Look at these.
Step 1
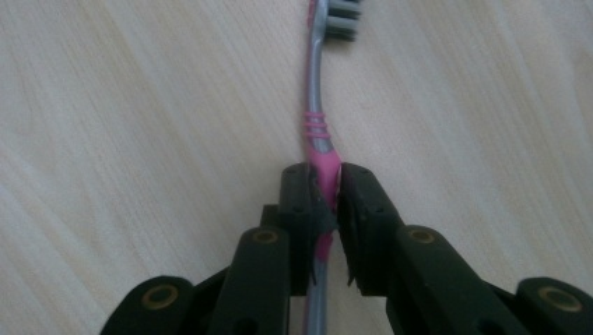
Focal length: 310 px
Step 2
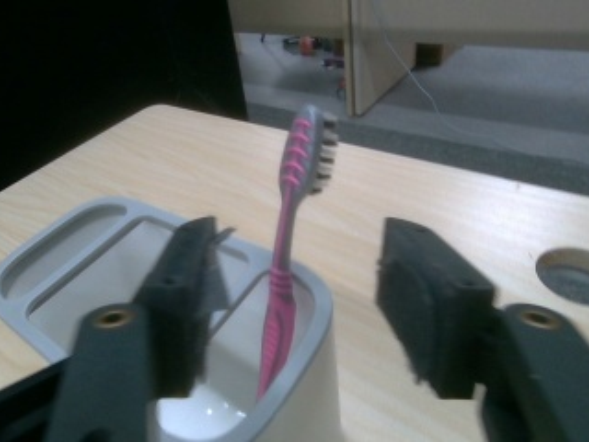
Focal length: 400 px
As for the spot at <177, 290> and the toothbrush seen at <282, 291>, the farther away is the toothbrush seen at <282, 291>.
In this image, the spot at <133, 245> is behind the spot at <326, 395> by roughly 4.0 cm.
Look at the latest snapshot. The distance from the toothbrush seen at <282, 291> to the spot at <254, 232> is 19.7 cm.
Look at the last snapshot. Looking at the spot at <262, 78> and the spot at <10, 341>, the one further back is the spot at <262, 78>.
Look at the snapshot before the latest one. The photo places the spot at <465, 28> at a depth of 12.0 cm.
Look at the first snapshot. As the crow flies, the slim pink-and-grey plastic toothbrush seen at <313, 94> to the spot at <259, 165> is 3.5 cm.
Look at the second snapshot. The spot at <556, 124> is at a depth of 157.6 cm.
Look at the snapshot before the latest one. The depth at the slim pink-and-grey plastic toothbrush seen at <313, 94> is 11.6 cm.
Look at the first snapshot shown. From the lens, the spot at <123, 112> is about 11.7 cm away.
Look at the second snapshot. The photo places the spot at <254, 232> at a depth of 34.1 cm.
